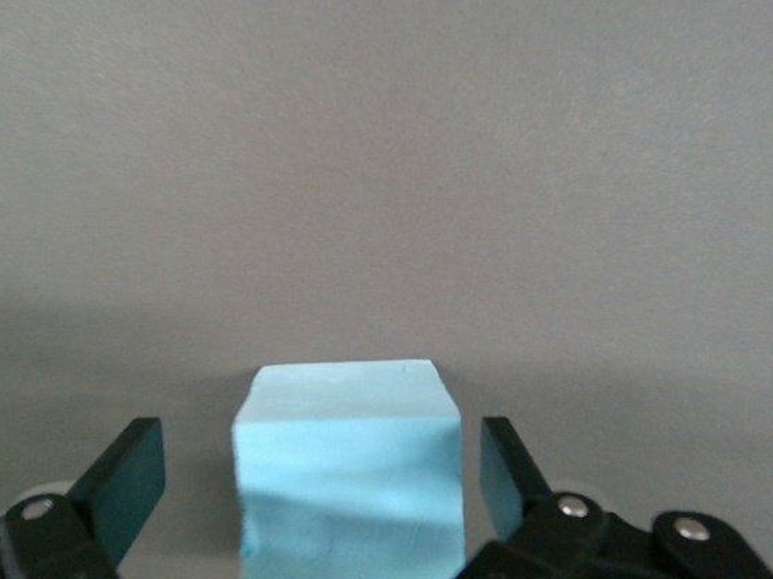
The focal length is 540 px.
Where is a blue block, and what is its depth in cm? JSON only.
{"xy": [347, 446], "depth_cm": 14.9}
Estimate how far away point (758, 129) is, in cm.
20.4
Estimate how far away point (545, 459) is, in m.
0.204
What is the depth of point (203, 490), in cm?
19.7
